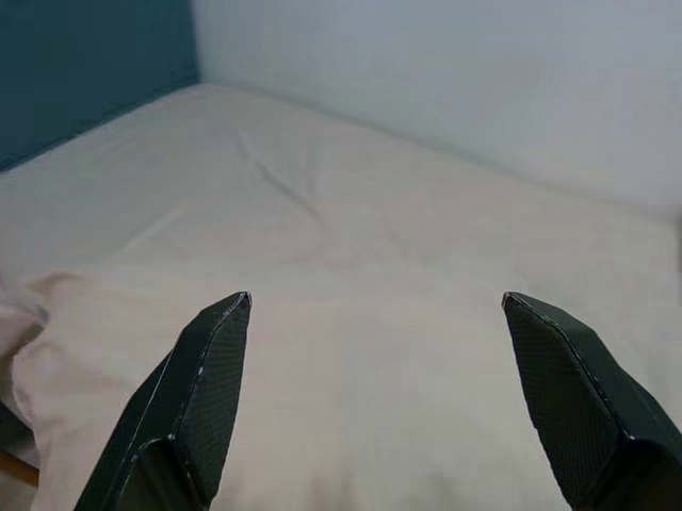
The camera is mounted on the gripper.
What distance separates the spot at (519, 236) from the camera? Answer: about 81.2 cm
Tell me the distance from the viewpoint to the spot at (438, 213). Answer: about 84.5 cm
Check if the spot at (319, 187) is closer to camera than the spot at (565, 427). (yes/no) Answer: no
What's the straight distance from the spot at (438, 213) over to the spot at (518, 215)? Answer: about 16.3 cm
What's the camera's distance to the spot at (67, 351)? Answer: about 41.1 cm
how far between the spot at (447, 217) and the spot at (67, 351) Answer: about 65.1 cm
Distance of the spot at (518, 215) from the lens? Answer: about 85.9 cm
For this image, determine the depth of the spot at (447, 217). Answer: about 83.9 cm
